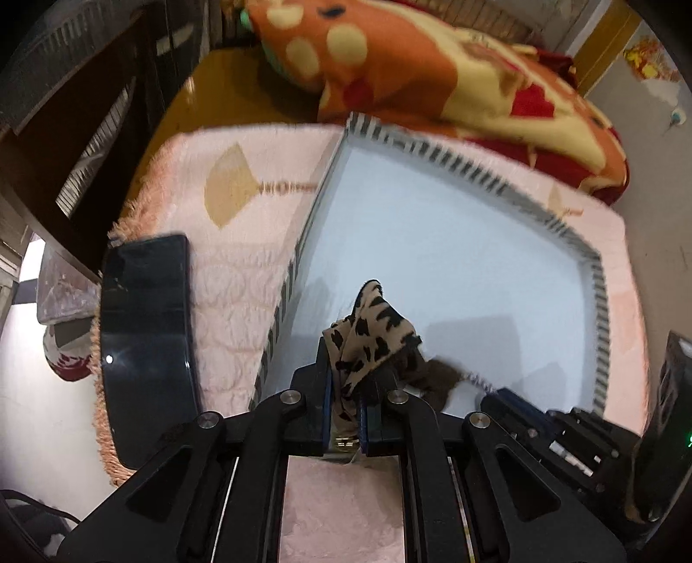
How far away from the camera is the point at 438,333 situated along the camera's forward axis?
0.176 m

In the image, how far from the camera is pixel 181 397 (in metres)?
0.129

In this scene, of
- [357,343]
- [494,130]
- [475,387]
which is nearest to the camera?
[357,343]

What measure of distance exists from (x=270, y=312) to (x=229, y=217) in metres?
0.077

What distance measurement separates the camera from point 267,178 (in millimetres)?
190

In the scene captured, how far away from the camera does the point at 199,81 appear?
242 millimetres

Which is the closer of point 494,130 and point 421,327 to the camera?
point 421,327

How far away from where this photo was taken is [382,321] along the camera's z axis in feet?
0.275

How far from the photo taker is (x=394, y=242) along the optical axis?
19.2 centimetres

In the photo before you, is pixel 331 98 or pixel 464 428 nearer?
pixel 464 428

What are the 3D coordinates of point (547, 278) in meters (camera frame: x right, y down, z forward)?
(0.215, -0.005, 0.220)

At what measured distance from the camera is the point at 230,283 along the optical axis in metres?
0.164

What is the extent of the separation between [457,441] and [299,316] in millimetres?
118

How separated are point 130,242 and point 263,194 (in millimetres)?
109

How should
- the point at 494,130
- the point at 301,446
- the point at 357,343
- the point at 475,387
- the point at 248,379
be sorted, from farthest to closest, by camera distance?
the point at 494,130, the point at 475,387, the point at 248,379, the point at 357,343, the point at 301,446

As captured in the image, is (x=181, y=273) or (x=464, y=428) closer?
(x=464, y=428)

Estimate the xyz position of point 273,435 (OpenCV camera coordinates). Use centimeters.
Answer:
(-1.8, 4.0, 6.1)

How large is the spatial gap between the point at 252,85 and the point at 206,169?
6.82 inches

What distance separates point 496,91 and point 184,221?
30.0 cm

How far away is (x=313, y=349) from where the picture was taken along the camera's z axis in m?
0.157

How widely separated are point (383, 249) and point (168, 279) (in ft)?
0.494

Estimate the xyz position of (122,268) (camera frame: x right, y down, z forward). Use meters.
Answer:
(-0.155, -0.010, 0.141)

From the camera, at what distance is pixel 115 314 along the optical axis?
13.1 centimetres
